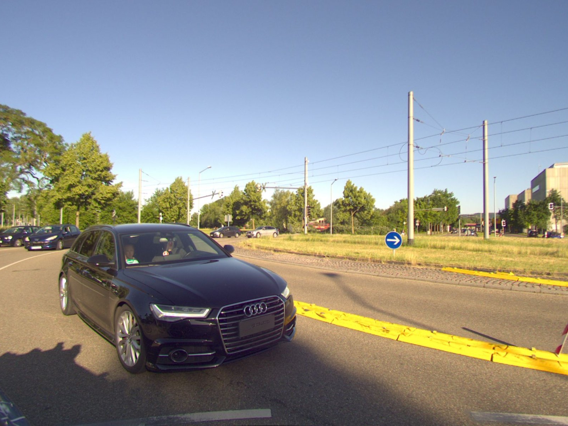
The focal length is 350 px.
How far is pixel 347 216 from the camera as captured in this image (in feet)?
226

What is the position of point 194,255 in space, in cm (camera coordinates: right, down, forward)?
(-142, 65, 555)

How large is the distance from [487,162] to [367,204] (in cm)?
4157

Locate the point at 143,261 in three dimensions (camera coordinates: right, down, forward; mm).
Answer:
(-2297, 772, 5687)

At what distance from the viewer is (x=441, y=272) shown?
1005 centimetres

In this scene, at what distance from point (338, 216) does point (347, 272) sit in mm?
58313

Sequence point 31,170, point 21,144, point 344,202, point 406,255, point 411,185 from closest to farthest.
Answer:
point 406,255, point 411,185, point 21,144, point 31,170, point 344,202

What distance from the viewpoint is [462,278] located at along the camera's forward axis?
9.19 m

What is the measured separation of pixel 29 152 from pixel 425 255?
39.1 metres

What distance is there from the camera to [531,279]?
8.92m

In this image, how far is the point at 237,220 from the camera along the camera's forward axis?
61.8m

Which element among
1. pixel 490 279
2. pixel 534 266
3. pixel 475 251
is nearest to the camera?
pixel 490 279

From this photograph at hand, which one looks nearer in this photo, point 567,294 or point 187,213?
point 567,294

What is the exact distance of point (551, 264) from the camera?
37.6 ft

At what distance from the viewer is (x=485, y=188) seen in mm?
25545

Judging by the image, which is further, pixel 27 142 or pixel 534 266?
pixel 27 142

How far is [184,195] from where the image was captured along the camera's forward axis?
207 feet

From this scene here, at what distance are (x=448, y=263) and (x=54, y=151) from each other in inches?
1693

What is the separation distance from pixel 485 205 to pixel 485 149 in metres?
3.85

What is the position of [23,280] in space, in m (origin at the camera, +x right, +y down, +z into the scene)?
(-7.46, 1.90, 9.87)

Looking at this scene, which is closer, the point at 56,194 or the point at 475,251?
the point at 475,251

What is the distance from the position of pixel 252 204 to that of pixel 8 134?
3417cm

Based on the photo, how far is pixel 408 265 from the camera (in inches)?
440
